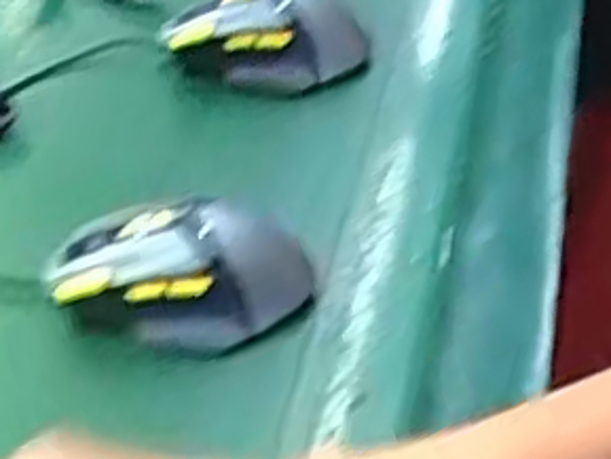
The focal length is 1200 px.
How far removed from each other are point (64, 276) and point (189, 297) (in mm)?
58

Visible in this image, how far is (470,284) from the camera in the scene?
548 millimetres

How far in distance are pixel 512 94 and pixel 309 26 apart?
122 millimetres

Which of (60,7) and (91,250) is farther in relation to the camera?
(60,7)

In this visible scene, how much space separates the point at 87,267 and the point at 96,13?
0.852 feet

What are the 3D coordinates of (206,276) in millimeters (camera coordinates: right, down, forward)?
(-43, 20, 520)

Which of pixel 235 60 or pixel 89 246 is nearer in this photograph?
pixel 89 246

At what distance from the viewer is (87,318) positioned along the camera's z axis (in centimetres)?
51.8

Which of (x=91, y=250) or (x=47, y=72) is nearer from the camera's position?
(x=91, y=250)

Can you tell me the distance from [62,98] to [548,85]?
274 mm

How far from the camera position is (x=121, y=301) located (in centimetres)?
51.7

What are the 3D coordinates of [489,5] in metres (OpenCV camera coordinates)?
(0.115, -0.140, 0.752)

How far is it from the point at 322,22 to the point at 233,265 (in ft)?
0.721

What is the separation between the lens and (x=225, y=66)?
2.203 feet

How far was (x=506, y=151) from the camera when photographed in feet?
2.033

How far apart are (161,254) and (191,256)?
0.013 m

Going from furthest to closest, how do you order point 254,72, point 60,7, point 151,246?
1. point 60,7
2. point 254,72
3. point 151,246

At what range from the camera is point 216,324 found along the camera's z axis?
52.2 centimetres

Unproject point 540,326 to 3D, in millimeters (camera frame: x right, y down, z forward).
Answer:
(99, 41, 512)

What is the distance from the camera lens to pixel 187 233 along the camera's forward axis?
0.534 m

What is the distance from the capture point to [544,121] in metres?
0.629

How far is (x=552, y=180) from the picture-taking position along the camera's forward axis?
0.591 metres

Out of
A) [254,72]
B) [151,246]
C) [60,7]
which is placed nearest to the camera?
[151,246]
